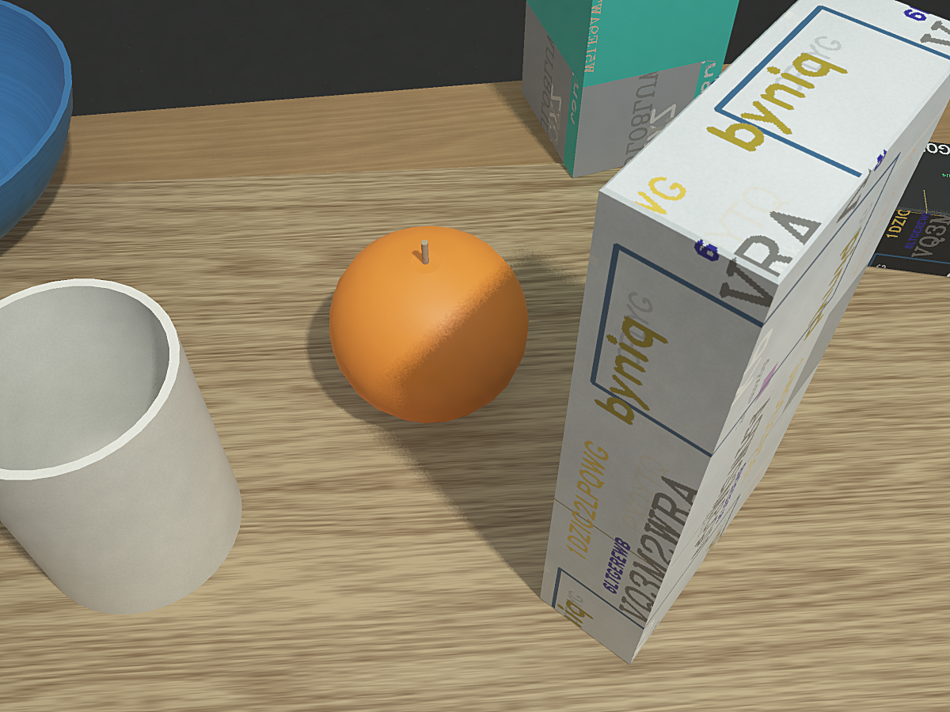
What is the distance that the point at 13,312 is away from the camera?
29.8 centimetres

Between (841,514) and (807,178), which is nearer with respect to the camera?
(807,178)

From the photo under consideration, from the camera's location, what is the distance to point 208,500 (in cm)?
31.9

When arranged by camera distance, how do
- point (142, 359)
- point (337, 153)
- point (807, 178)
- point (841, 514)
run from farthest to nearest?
1. point (337, 153)
2. point (841, 514)
3. point (142, 359)
4. point (807, 178)

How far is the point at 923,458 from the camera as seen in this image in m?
0.37

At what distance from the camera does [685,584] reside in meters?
0.34

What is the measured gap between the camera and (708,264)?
0.17 m

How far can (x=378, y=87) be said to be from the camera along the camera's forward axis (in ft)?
6.11

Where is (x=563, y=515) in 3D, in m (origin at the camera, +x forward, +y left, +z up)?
(0.281, -0.026, -0.047)

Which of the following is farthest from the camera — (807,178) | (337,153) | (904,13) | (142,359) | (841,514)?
(337,153)

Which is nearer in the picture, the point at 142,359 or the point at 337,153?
the point at 142,359

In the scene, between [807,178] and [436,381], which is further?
[436,381]

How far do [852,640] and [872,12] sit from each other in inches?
8.44

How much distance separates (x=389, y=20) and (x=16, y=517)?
1.88 metres

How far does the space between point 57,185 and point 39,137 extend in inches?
0.94

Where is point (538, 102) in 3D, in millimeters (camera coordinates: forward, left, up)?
(487, -33, 131)

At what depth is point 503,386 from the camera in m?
0.36

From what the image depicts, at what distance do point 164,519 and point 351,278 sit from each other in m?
0.11

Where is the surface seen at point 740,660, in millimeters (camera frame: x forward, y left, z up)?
(324, -91, -105)

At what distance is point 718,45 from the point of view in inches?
17.00

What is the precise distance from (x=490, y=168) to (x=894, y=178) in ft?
0.91

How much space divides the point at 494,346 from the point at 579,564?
8.5 cm

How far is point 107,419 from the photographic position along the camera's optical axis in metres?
0.35
